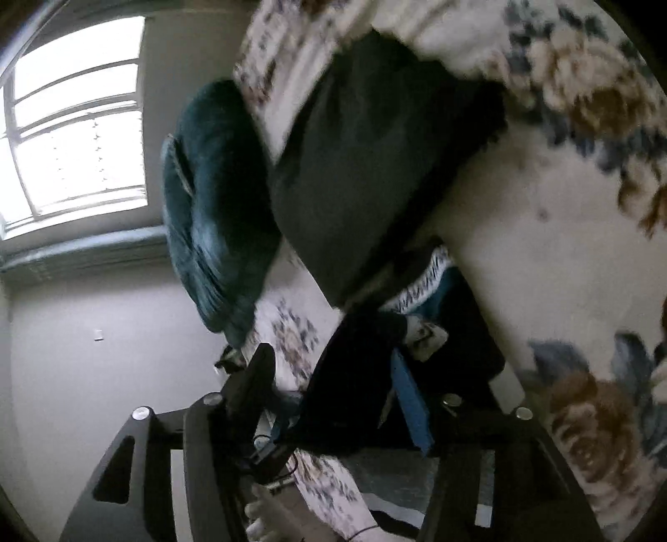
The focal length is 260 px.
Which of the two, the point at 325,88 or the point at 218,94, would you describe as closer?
the point at 325,88

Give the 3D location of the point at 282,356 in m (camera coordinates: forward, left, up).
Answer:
(0.558, 0.100, -0.166)

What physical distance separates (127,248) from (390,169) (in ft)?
6.730

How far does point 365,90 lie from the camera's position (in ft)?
0.616

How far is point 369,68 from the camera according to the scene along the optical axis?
0.175 m

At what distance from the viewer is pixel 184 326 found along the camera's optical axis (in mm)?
1784

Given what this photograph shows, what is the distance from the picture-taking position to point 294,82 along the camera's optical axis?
316 mm

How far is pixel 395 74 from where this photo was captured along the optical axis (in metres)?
0.156

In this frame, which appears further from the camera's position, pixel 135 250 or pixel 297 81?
pixel 135 250

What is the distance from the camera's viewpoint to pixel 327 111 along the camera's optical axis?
0.798 feet

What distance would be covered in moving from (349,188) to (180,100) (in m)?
1.266

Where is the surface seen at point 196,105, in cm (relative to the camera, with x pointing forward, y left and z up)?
(48.7, 34.4, 47.2)

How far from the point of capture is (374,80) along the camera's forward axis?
0.175m

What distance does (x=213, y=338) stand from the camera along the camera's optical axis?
1.841 m

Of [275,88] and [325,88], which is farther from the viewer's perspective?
[275,88]

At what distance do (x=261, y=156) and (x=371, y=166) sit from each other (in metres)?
0.317

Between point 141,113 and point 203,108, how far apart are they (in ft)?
2.714

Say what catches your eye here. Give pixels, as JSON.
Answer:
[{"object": "window", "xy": [75, 138]}, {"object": "bed cover", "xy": [542, 229]}]
